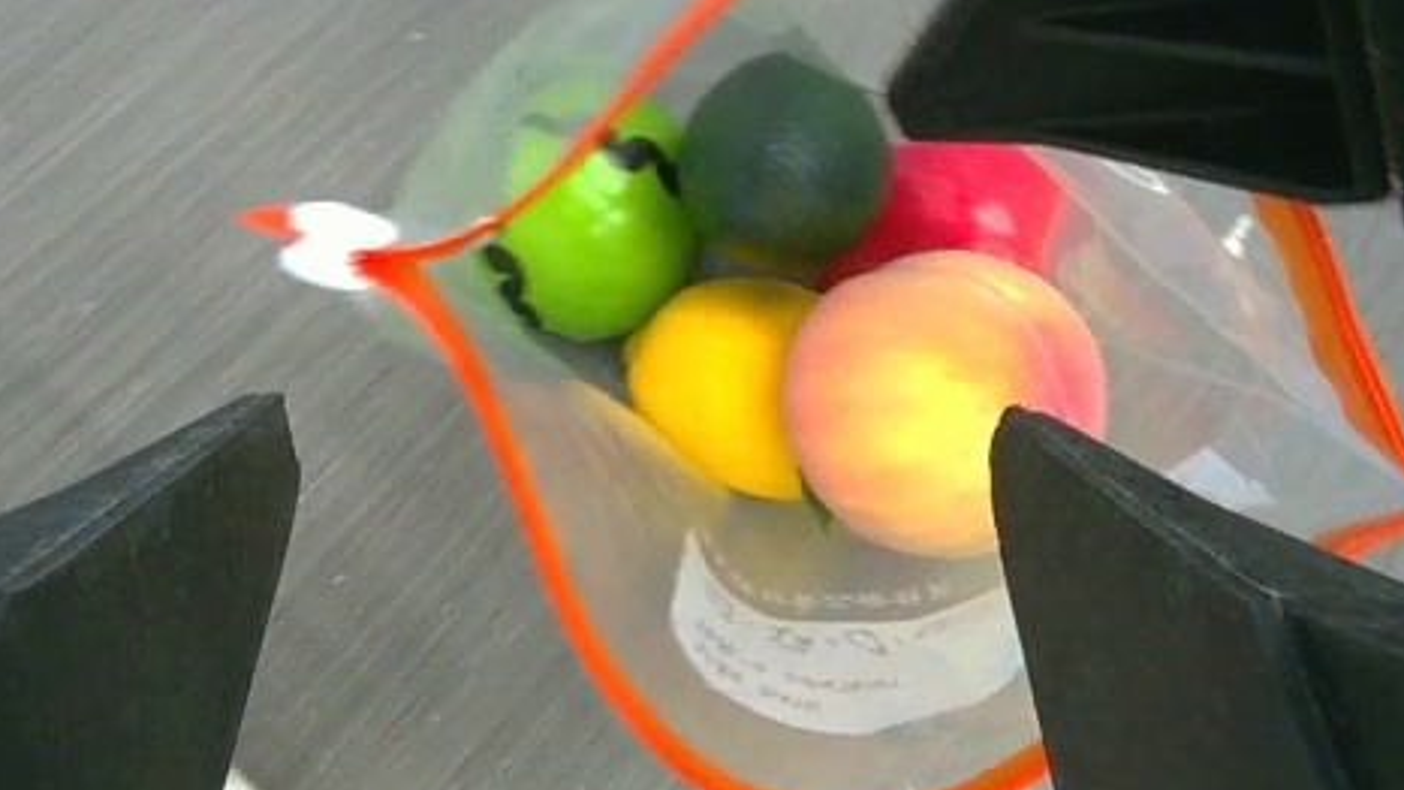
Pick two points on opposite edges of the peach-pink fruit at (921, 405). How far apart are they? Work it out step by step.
Real span ≈ 7.6 cm
Opposite edges: (824, 500), (1046, 284)
Span in pixels = √((1046 − 824)² + (500 − 284)²) = 310 px
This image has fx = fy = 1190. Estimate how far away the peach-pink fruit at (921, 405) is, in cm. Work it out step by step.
Distance = focal length × real span ÷ span in pixels = 1190 × 7.6 ÷ 310 = 29.2 cm
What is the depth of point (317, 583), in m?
0.372
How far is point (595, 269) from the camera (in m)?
0.343
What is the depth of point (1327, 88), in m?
0.157
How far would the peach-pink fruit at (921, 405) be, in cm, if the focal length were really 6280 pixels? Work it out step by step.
Distance = focal length × real span ÷ span in pixels = 6280 × 7.6 ÷ 310 = 154.0 cm
